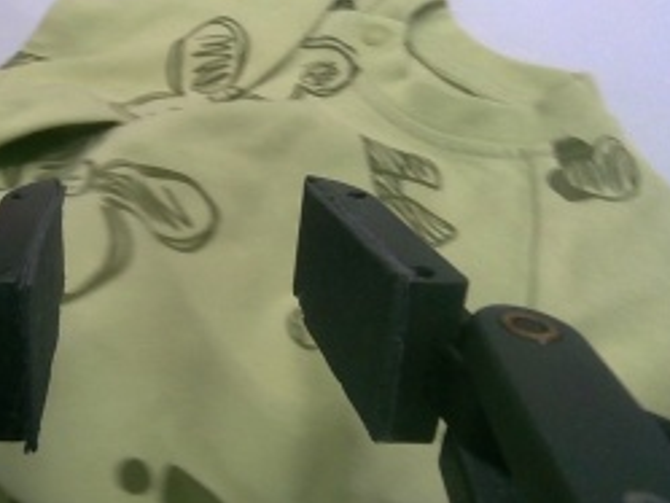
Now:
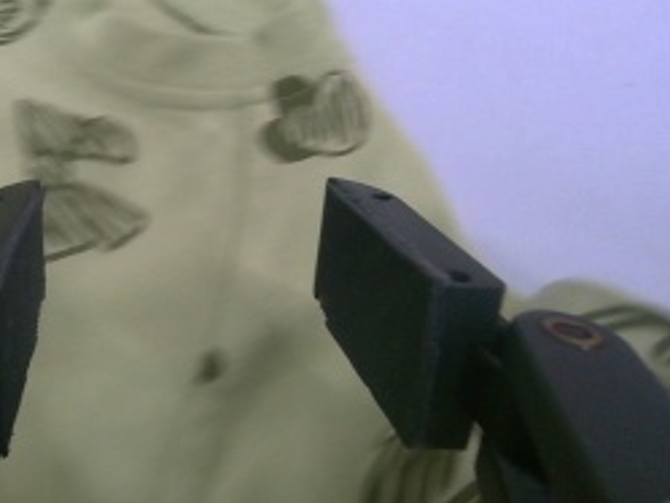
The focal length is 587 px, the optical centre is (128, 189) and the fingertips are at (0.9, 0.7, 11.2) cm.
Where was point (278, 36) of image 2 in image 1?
[555, 107]
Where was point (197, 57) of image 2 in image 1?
[488, 117]
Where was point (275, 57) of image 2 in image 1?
[554, 123]
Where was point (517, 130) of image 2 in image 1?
out of view
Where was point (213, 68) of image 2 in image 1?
[502, 127]
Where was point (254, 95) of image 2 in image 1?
[538, 149]
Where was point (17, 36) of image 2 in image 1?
[335, 91]
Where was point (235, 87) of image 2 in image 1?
[521, 142]
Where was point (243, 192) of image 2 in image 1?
[535, 218]
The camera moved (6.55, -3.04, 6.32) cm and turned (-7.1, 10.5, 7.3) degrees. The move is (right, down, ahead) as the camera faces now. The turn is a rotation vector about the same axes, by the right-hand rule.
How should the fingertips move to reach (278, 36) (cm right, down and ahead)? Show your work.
Match in image 1: (555, 107)
Lens distortion: small
With the camera's turn undone = (555, 107) rotated by (7.1, -10.5, -7.3) degrees = (401, 0)
Disparity in x = 401 - 278 = 123 px
Pixels from centre = 401 - 128 = 273 px
Depth = (focal length * move right - pixels from centre * move ahead) / disparity = (587 * 6.55 - 273 * 6.32) / 123 = (3844.85 - 1725.36) / 123 = 2119.49 / 123 = 17.2 cm
Right of the camera = (x - centre x) * depth / focal length = (278 - 128) * 17.2 / 587 = 4.4 cm
Down from the camera = (y - centre y) * depth / focal length = (36 - 189) * 17.2 / 587 = -4.5 cm
Offset = (right, down, depth) - fingertips = (4.4, -4.5, 17.2) - (0.9, 0.7, 11.2) = (3.5, -5.2, 6.0) cm
Would the fingertips close on that exact spot? no
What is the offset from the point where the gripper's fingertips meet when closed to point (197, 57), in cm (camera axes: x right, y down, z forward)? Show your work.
Match in image 1: (488, 117)
Lens distortion: small
With the camera's turn undone = (488, 117) rotated by (7.1, -10.5, -7.3) degrees = (346, 15)
Disparity in x = 346 - 197 = 149 px
Pixels from centre = 346 - 128 = 218 px
Depth = (focal length * move right - pixels from centre * move ahead) / disparity = (587 * 6.55 - 218 * 6.32) / 149 = (3844.85 - 1377.76) / 149 = 2467.09 / 149 = 16.6 cm
Right of the camera = (x - centre x) * depth / focal length = (197 - 128) * 16.6 / 587 = 2.0 cm
Down from the camera = (y - centre y) * depth / focal length = (57 - 189) * 16.6 / 587 = -3.7 cm
Offset = (right, down, depth) - fingertips = (2.0, -3.7, 16.6) - (0.9, 0.7, 11.2) = (1.1, -4.4, 5.4) cm
Would the fingertips close on that exact spot? no
